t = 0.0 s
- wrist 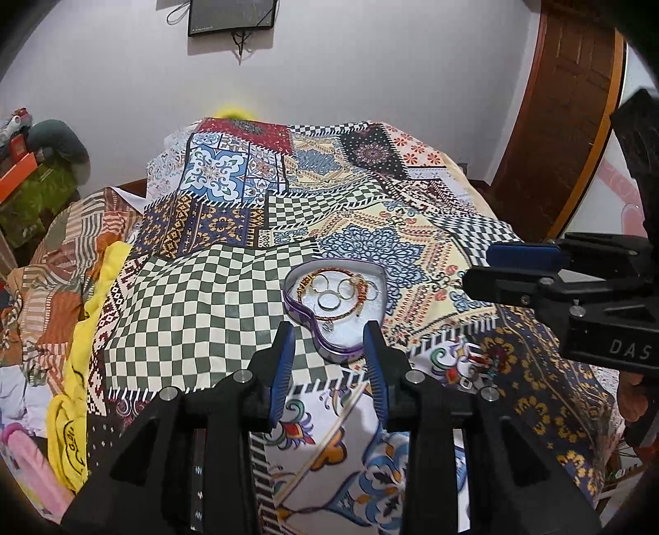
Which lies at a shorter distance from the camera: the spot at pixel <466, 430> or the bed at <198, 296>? The spot at pixel <466, 430>
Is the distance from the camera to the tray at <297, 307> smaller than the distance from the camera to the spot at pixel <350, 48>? Yes
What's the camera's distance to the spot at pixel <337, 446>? About 15.7 centimetres
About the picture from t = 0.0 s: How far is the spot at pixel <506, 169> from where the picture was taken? About 161.2 centimetres
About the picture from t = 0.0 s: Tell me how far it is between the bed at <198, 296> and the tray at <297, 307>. About 10.5 centimetres
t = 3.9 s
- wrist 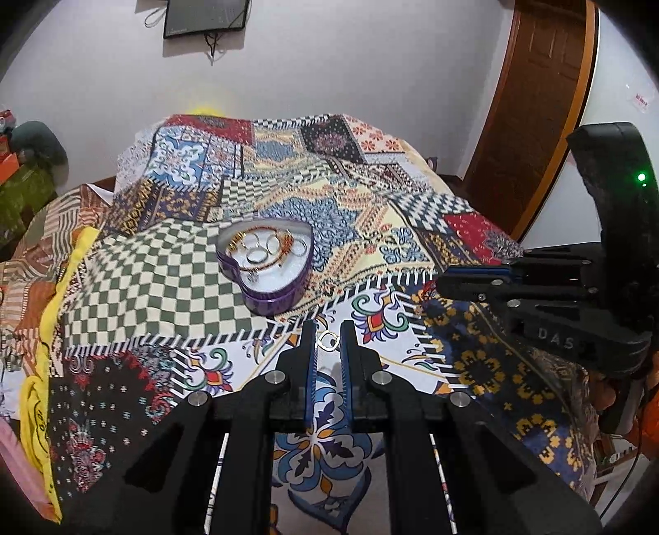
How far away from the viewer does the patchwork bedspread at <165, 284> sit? About 21.6 centimetres
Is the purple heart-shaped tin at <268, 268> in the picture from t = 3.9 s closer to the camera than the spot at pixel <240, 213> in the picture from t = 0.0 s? Yes
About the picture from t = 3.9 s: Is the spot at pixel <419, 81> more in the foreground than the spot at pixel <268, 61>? No
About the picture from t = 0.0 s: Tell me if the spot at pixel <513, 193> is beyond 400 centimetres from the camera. No
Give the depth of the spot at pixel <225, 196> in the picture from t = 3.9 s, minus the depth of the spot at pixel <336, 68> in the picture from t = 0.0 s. -61.8 centimetres
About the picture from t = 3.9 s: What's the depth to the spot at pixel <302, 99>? About 118.6 centimetres
